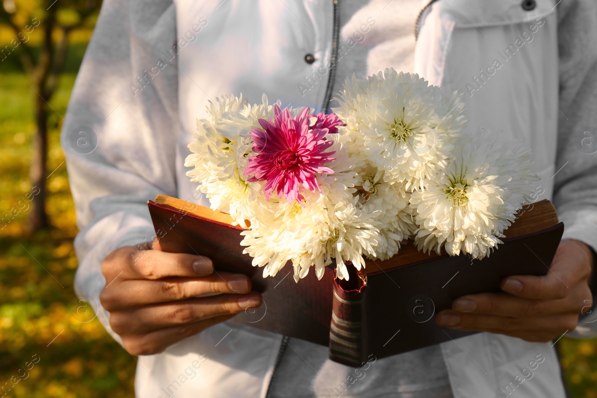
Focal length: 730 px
how long is the thing, the bouquet of flowers seen at column 360, row 176
Report lengths in centimeters. Round it.

21

Determine the distance from the bouquet of flowers seen at column 360, row 176 to the brown leather book cover seen at column 370, row 293. Report lengths in centimeters. Round it.

8

Camera-to-bouquet of flowers seen at column 360, row 176 range, in centimeters? Round it.

45

What's the distance to the brown leather book cover seen at column 370, row 293 from the camera position, in centimeters? Round it.

46

